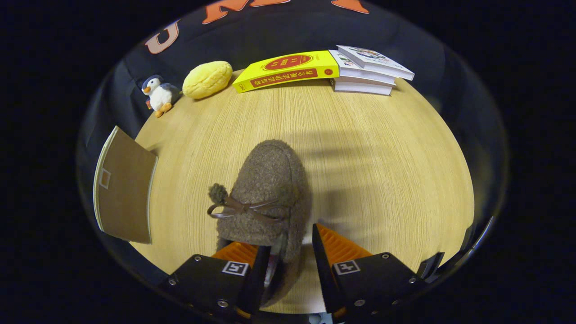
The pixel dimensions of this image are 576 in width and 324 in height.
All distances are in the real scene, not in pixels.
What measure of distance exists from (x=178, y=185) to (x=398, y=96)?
0.55m

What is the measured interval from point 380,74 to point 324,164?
278 mm

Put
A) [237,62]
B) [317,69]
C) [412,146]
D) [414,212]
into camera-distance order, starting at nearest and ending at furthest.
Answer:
[414,212], [412,146], [317,69], [237,62]

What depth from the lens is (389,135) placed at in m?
0.22

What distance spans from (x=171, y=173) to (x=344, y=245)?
34.4 cm

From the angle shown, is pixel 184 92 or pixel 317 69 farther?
pixel 184 92

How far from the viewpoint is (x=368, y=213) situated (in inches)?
6.71

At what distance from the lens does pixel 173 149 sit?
0.911 feet

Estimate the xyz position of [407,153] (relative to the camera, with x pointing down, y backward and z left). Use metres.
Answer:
(-0.029, -0.199, -0.199)

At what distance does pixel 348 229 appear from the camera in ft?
0.54

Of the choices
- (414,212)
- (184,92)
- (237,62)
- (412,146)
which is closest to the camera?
(414,212)

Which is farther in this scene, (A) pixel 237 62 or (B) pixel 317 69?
(A) pixel 237 62

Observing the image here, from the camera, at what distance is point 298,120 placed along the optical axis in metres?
0.26

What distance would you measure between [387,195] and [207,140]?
0.35m

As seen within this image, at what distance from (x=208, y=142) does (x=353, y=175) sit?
279mm

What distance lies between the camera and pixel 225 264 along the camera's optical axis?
0.213 feet

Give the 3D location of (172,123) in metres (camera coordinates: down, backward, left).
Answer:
(-0.161, -0.334, 0.384)

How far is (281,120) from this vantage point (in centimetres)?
26.0

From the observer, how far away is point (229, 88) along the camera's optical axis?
35.1 centimetres

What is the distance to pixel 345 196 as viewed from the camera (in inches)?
7.33

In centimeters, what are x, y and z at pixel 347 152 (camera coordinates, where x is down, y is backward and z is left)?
(-2.8, -21.6, -8.5)

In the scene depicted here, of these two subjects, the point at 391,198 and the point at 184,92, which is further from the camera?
the point at 184,92

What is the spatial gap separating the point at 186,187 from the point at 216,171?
0.08 meters
